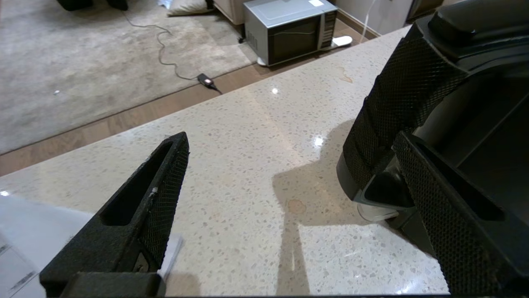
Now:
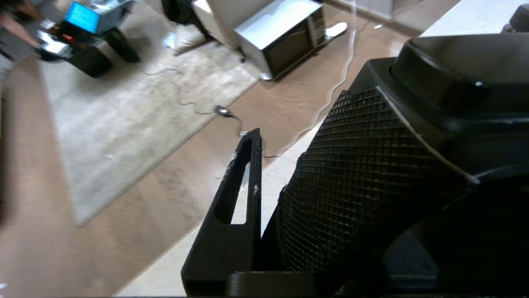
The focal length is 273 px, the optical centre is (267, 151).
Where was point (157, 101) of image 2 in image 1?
[134, 52]
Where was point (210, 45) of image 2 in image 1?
[209, 18]
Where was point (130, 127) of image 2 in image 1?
[93, 69]
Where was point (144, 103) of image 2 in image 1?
[117, 50]
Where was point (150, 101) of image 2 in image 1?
[125, 50]
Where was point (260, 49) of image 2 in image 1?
[266, 28]
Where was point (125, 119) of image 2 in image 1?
[88, 60]
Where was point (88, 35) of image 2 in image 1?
out of view
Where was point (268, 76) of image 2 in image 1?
[264, 62]
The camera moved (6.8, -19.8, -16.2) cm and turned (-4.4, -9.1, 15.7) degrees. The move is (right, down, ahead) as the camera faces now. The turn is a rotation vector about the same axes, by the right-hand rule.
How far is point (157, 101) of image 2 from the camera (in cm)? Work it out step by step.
In image 1: (134, 52)
Lens distortion: small
Corrected for the turn = (134, 52) rotated by (4.4, 9.1, -15.7) degrees = (158, 68)
Disparity in y = 68 - 101 = -33 px
Pixels from centre = 68 - 151 = -83 px
Depth = (focal length * move down - pixels from centre * move ahead) / disparity = (273 * (-19.8) - (-83) * (-16.2)) / (-33) = (-5405.4 - 1344.6) / (-33) = -6750 / (-33) = 204.5 cm
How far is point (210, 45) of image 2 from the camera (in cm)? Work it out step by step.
In image 1: (209, 18)
Lens distortion: small
Corrected for the turn = (209, 18) rotated by (4.4, 9.1, -15.7) degrees = (215, 11)
Disparity in y = 11 - 45 = -34 px
Pixels from centre = 11 - 151 = -140 px
Depth = (focal length * move down - pixels from centre * move ahead) / disparity = (273 * (-19.8) - (-140) * (-16.2)) / (-34) = (-5405.4 - 2268) / (-34) = -7673.4 / (-34) = 225.7 cm
